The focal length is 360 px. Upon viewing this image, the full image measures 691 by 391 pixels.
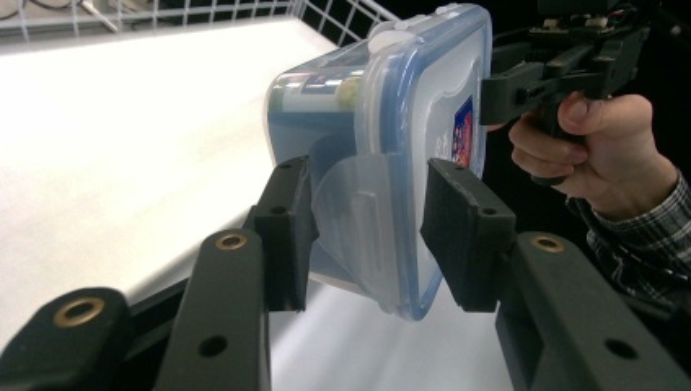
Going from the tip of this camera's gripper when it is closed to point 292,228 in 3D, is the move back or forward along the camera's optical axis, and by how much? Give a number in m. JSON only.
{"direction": "back", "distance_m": 0.030}

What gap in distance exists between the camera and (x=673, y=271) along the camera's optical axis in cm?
27.8

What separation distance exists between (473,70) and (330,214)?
0.099m

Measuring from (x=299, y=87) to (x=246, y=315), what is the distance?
0.097 meters

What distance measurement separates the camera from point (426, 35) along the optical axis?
0.121 meters

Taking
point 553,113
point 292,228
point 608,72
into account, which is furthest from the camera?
point 553,113

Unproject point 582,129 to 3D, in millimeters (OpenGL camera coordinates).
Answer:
(138, 39, -204)

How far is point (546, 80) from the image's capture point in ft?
0.585

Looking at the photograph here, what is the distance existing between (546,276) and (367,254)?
8.2cm

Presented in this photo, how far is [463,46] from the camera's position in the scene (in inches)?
6.00

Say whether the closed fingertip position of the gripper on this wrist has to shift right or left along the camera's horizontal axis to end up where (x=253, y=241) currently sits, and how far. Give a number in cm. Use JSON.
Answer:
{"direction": "left", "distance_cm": 2.9}

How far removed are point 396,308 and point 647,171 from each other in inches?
8.62

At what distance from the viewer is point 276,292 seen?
0.085m

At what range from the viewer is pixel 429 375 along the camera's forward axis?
382mm

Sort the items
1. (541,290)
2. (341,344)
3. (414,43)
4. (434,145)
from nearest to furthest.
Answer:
(541,290)
(414,43)
(434,145)
(341,344)

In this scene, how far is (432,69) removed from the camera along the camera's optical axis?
4.86 inches

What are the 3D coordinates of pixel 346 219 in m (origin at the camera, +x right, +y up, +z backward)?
(0.000, -0.009, -0.137)

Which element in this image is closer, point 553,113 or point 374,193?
point 374,193

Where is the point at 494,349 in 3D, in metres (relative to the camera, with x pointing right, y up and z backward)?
(0.187, -0.193, -0.441)

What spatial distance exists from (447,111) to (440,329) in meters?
0.348

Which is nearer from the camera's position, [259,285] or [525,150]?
[259,285]

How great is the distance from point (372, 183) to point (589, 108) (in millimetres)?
159

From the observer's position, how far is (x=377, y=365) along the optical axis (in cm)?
36.6

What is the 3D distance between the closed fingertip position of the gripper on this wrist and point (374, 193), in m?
0.007

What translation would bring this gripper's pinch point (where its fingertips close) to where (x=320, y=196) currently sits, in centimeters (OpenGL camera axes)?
(-2.0, 0.2, -3.2)

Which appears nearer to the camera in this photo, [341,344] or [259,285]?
[259,285]

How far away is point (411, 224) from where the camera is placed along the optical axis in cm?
12.0
